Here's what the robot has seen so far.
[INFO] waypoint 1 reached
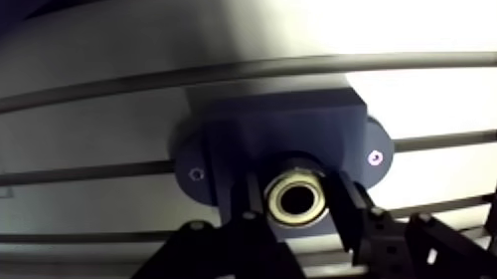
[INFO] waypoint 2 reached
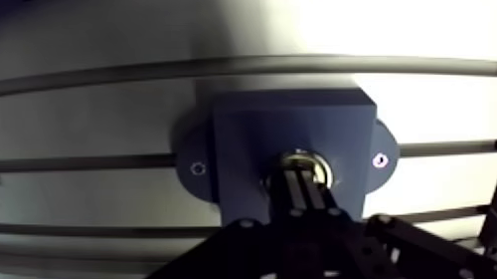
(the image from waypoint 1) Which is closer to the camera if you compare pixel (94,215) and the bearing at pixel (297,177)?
The bearing at pixel (297,177)
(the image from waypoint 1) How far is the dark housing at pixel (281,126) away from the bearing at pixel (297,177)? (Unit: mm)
Around 25 millimeters
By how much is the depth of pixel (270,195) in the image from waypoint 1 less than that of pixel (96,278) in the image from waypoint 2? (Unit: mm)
51 millimeters
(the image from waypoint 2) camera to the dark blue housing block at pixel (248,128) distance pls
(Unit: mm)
Around 169 millimeters
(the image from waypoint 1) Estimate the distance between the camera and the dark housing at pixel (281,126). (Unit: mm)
Around 175 millimeters
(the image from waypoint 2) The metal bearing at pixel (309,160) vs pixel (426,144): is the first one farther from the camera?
No
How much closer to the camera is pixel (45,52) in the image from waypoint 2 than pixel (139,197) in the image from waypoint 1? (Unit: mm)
45 millimeters
